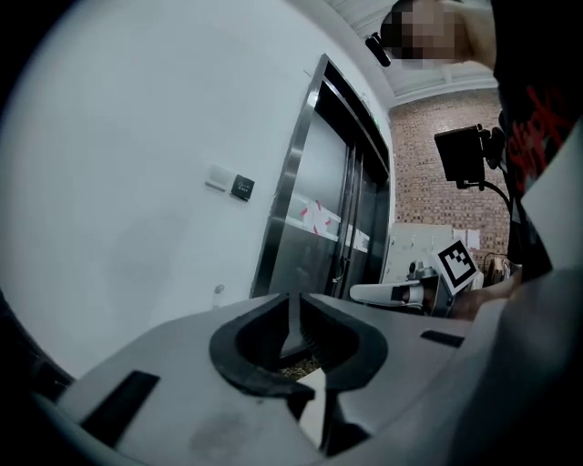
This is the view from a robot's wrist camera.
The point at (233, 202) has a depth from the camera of 540 mm.
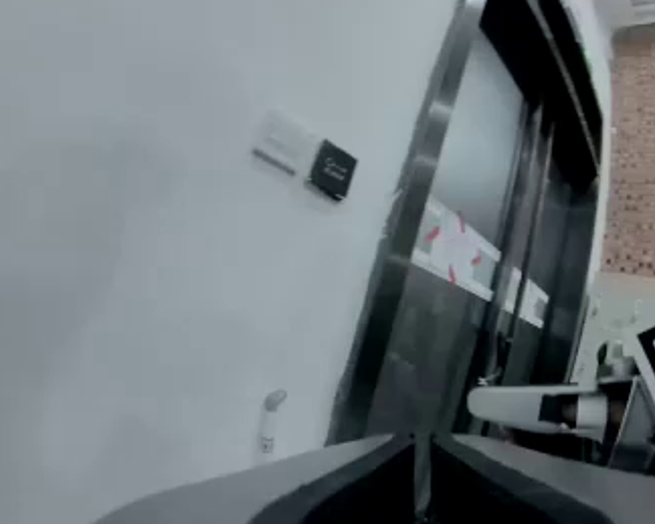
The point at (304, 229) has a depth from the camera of 577 mm.
